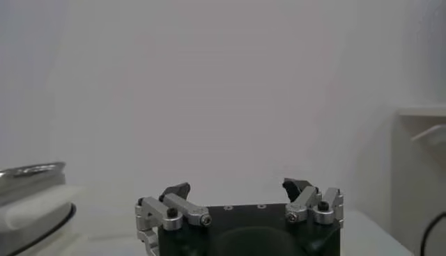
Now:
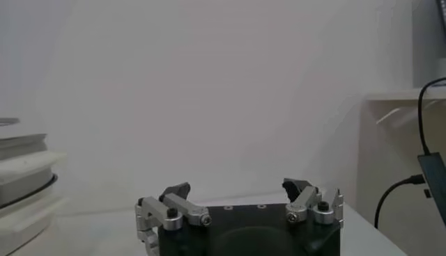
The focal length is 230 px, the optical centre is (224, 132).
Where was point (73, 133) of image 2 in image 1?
[90, 155]
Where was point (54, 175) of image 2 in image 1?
[72, 207]
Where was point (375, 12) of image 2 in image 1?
[404, 22]
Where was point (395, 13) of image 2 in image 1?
[427, 21]
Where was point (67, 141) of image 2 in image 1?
[85, 164]
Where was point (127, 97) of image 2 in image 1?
[144, 118]
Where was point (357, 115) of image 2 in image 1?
[388, 131]
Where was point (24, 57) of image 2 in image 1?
[44, 81]
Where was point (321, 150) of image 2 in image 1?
[349, 170]
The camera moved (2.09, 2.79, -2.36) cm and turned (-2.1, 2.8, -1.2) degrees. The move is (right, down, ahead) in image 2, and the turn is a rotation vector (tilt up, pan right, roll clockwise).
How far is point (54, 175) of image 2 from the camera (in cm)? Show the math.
Same point in image 1: (72, 207)
Lens distortion: small
Corrected for the turn = (72, 207) rotated by (2.1, -2.8, 1.2) degrees = (56, 197)
Parallax in y = 197 - 175 = 22 px
Pixels from centre = 197 - 132 = 65 px
Depth = (focal length * move down - pixels from centre * move ahead) / parallax = (230 * 2.79 - 65 * (-2.36)) / 22 = (641.7 - (-153.4)) / 22 = 795.1 / 22 = 36.1 cm
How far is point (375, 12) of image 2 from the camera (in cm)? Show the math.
Same point in image 1: (404, 22)
Lens distortion: small
Corrected for the turn = (404, 22) rotated by (2.1, -2.8, 1.2) degrees = (392, 19)
Parallax in x = 392 - 375 = 17 px
Pixels from centre = 392 - 224 = 168 px
Depth = (focal length * move right - pixels from centre * move ahead) / parallax = (230 * 2.09 - 168 * (-2.36)) / 17 = (480.7 - (-396.48)) / 17 = 877.18 / 17 = 51.6 cm
